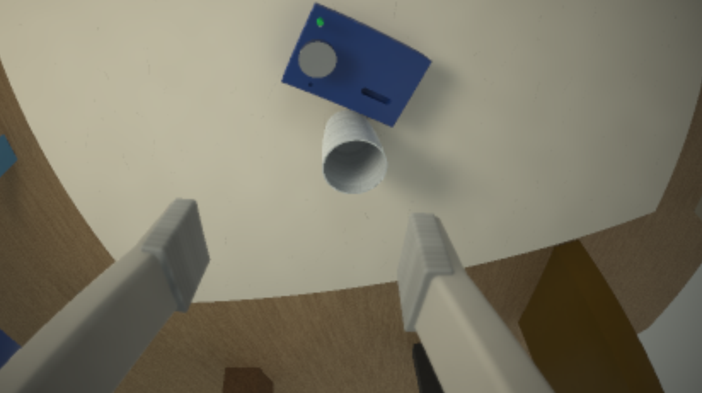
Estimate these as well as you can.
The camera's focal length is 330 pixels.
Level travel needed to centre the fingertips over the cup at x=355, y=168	0.114 meters
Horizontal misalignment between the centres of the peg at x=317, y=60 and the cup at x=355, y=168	0.105 meters
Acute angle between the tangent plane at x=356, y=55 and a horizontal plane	0 degrees
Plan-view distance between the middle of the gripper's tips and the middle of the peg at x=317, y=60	0.010 meters
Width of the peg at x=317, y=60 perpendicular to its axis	0.035 meters
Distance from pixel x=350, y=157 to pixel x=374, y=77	0.107 meters
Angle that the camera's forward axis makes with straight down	39 degrees
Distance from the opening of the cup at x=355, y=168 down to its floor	0.075 meters
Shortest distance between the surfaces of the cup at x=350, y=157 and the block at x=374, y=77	0.006 meters
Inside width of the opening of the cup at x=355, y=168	0.061 meters
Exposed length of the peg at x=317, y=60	0.015 meters
